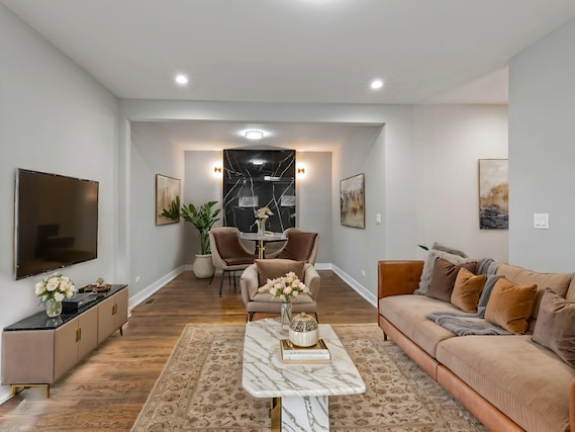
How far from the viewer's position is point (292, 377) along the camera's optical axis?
71.6 inches

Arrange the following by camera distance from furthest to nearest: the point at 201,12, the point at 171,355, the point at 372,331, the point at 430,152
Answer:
the point at 430,152 > the point at 372,331 > the point at 171,355 > the point at 201,12

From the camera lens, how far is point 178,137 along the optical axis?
19.6ft

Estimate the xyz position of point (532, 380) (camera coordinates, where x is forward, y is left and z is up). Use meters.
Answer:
(1.67, -1.20, -0.81)

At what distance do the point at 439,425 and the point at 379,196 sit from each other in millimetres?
3008

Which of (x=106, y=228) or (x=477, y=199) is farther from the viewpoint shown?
(x=477, y=199)

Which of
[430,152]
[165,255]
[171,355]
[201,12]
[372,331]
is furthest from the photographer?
[165,255]

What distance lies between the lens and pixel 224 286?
5644 millimetres

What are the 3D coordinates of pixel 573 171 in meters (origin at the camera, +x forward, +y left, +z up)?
(2.57, -2.15, 0.33)

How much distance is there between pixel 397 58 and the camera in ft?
10.2

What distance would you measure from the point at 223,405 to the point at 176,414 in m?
0.31

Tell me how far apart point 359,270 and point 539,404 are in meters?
3.94

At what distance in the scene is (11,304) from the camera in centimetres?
232

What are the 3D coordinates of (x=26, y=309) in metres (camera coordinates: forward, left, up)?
(2.48, 2.01, -0.72)

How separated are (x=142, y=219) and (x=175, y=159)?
6.58 feet

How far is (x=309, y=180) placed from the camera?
752 cm

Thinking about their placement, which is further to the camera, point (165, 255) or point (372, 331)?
point (165, 255)

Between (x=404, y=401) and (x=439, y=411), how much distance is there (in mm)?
213

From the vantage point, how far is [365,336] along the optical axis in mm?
3481

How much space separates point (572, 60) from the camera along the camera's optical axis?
2.57 meters

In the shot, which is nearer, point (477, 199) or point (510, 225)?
point (510, 225)

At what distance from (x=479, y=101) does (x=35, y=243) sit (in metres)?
5.13

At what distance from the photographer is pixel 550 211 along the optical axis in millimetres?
2753
